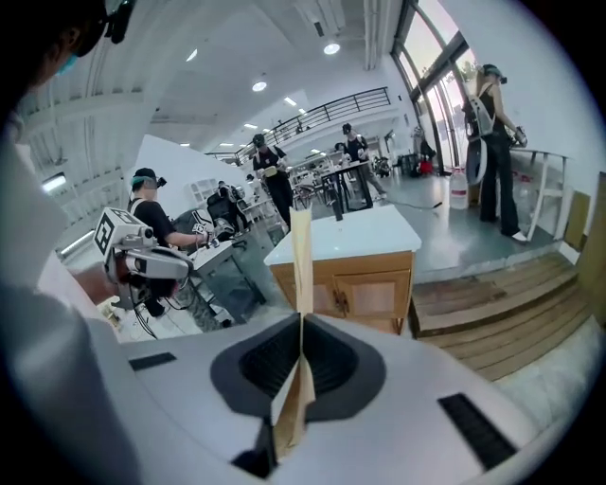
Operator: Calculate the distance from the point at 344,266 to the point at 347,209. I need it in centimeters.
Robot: 211.4 cm
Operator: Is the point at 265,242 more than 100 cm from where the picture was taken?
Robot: yes
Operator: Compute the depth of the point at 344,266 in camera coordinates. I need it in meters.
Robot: 0.497 m
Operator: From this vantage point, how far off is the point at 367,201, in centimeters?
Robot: 192.3 cm
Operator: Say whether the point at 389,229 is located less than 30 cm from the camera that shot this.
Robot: no
